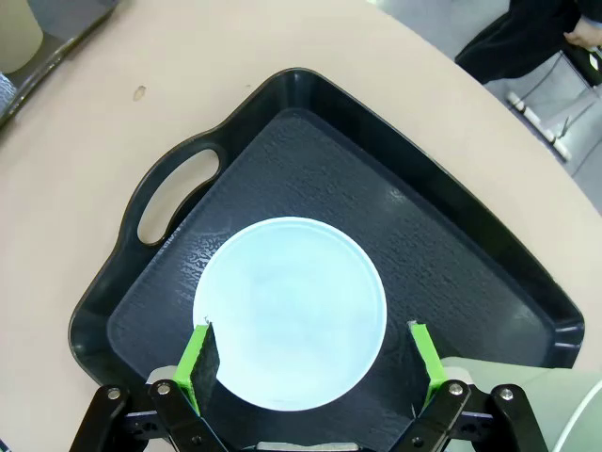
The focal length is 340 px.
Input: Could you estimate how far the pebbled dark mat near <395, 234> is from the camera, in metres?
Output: Approximately 0.265 metres.
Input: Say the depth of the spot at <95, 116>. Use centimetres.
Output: Depth: 25.0 centimetres.
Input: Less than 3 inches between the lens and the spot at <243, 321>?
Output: no
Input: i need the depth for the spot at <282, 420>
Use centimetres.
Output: Around 23.0 centimetres.
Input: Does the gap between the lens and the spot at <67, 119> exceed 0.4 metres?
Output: no
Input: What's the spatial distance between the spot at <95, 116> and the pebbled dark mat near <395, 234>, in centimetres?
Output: Around 27.9 centimetres.
